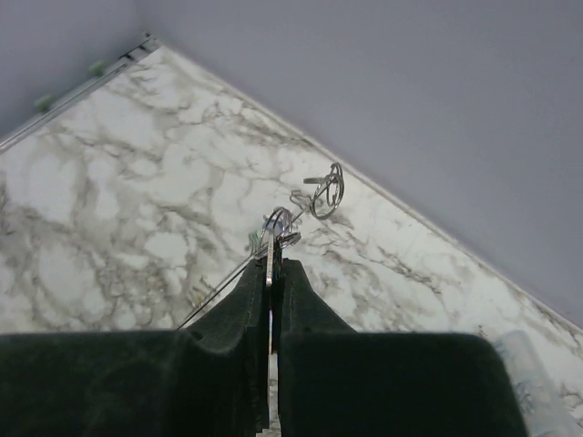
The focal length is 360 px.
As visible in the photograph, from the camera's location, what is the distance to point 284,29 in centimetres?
43.8

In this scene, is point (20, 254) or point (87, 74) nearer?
point (20, 254)

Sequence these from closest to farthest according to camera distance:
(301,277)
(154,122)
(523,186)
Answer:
(301,277) < (523,186) < (154,122)

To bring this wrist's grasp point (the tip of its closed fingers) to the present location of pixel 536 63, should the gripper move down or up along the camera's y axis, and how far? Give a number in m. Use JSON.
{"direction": "up", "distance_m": 0.151}

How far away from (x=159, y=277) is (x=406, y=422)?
1.466 feet

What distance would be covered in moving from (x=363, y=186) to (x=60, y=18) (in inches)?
19.42

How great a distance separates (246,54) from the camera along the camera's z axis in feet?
1.70

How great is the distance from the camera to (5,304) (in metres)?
0.40

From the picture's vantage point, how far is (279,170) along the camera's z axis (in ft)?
1.71

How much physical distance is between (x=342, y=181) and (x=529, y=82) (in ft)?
0.87

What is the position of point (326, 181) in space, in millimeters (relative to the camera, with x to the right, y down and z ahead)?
(47, -58, 522)

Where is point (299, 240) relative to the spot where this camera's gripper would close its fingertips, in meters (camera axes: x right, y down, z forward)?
(0.012, 0.007, 0.329)

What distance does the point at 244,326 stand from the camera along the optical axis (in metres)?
0.08

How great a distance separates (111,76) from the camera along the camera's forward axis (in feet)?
1.84

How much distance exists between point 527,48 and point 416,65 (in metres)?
0.10

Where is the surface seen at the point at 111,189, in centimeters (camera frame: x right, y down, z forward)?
(-24.5, -4.2, 47.6)

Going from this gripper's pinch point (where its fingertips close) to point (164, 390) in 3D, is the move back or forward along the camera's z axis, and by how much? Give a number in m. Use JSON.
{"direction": "back", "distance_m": 0.117}

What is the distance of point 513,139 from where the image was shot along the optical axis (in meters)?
0.35

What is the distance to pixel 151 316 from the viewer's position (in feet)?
1.37

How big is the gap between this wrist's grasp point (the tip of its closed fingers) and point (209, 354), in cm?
10.8

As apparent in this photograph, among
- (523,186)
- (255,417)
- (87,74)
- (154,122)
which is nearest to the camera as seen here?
(255,417)

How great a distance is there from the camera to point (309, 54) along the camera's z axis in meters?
0.44

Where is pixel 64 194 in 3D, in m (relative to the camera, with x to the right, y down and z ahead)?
(-0.303, -0.035, 0.465)

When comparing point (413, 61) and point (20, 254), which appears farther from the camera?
point (20, 254)

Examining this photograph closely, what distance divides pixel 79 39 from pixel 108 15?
61mm

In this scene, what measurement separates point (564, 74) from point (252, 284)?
323mm

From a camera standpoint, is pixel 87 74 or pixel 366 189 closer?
pixel 366 189
